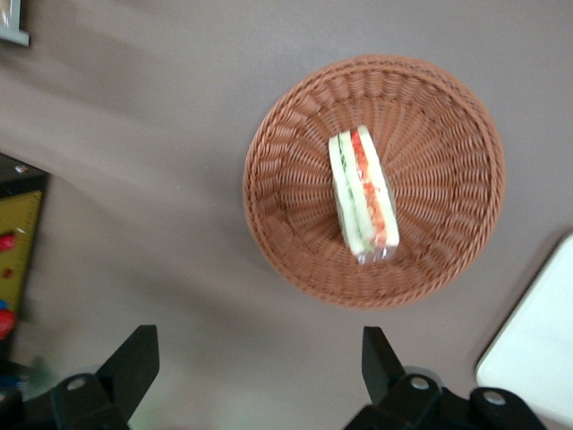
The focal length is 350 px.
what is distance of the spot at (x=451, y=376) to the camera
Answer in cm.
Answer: 51.7 cm, roughly.
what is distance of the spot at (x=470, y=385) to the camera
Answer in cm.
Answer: 51.9 cm, roughly.
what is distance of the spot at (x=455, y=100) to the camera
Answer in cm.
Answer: 36.2 cm, roughly.
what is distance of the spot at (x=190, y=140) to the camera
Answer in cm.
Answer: 44.9 cm, roughly.
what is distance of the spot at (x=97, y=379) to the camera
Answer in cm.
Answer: 10.9 cm, roughly.
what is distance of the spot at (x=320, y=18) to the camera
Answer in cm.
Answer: 40.1 cm, roughly.
